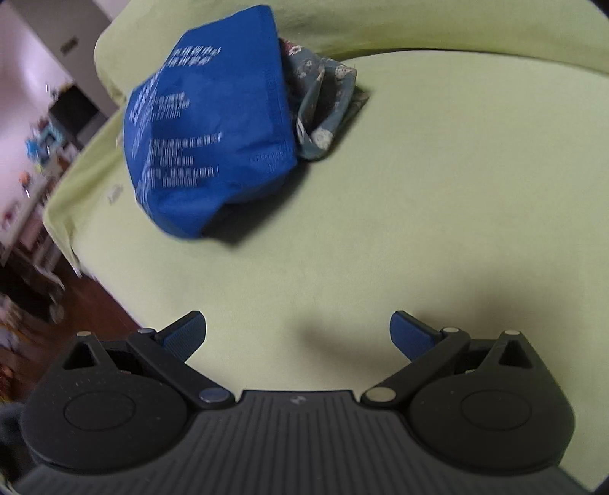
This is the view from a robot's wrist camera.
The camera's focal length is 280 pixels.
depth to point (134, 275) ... 0.421 m
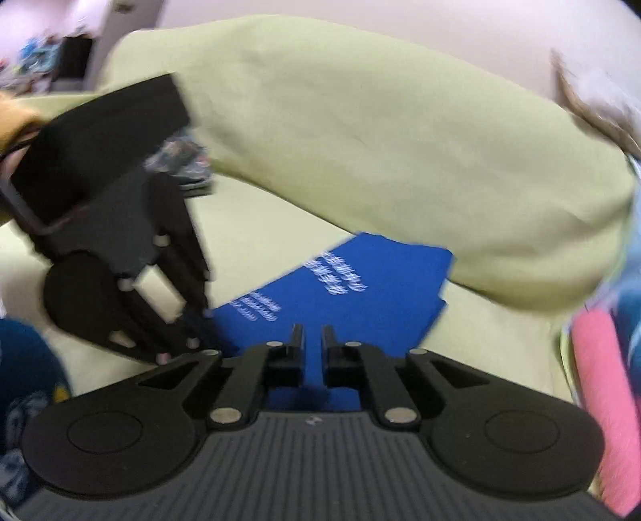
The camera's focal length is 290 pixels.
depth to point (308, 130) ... 0.637 m
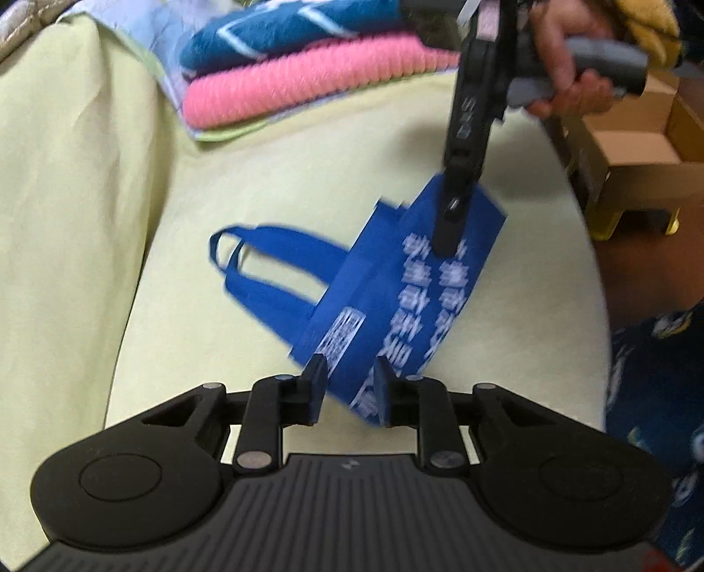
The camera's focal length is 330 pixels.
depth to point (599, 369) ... 0.195 m
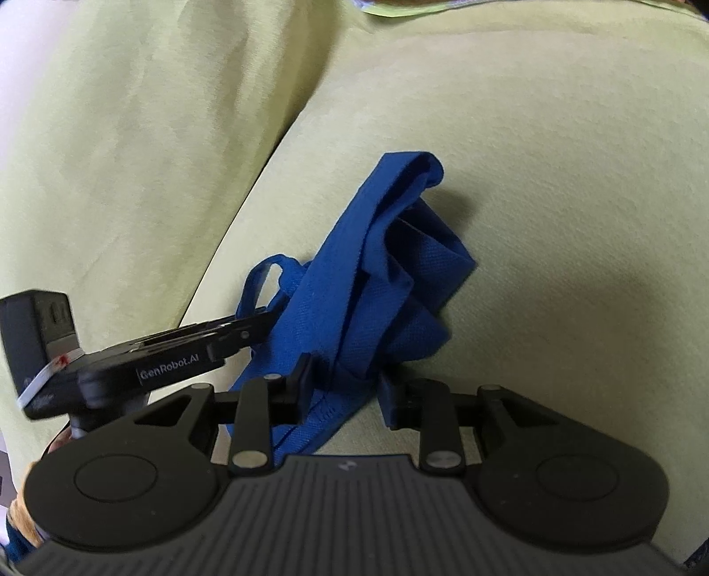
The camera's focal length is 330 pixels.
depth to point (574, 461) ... 0.050 m
